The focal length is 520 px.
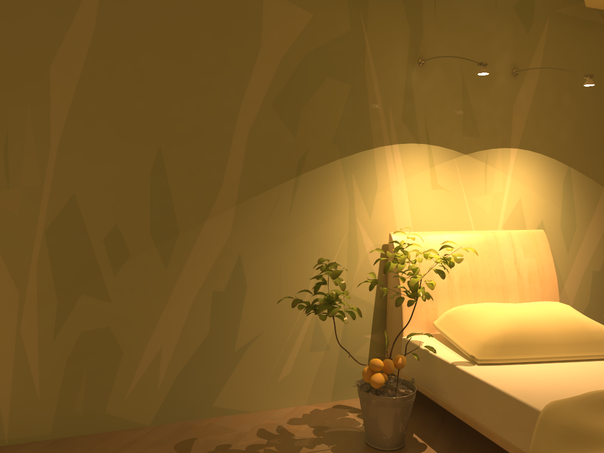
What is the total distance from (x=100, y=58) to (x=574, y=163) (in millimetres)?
2713

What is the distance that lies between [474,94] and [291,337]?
1660 mm

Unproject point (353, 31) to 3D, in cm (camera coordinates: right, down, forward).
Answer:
(26, -98, 263)

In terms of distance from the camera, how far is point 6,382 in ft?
7.28

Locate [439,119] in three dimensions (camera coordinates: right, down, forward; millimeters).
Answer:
(747, -581, 2838)

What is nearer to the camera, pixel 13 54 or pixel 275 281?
pixel 13 54

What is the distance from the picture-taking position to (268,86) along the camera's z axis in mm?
2505

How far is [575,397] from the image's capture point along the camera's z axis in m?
1.72

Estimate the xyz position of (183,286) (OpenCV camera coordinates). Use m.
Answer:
(-0.55, 0.28, 2.44)

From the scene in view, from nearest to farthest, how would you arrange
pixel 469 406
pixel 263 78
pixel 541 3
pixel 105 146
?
pixel 469 406, pixel 105 146, pixel 263 78, pixel 541 3

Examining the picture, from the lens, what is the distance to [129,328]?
2.37 meters

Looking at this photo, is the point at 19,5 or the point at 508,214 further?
the point at 508,214

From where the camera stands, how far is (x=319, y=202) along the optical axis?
2.64 meters

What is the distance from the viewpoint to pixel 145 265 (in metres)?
2.38

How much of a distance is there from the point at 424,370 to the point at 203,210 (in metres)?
1.27

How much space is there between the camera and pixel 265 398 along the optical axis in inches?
103

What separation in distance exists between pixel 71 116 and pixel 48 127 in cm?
11

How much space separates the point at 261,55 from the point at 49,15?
0.91 m

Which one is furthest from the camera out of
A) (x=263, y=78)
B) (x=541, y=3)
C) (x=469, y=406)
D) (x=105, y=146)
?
(x=541, y=3)

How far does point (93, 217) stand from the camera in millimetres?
2286

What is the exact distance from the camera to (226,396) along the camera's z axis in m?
2.55

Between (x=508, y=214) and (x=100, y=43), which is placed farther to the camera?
(x=508, y=214)

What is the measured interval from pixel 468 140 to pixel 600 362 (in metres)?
1.30
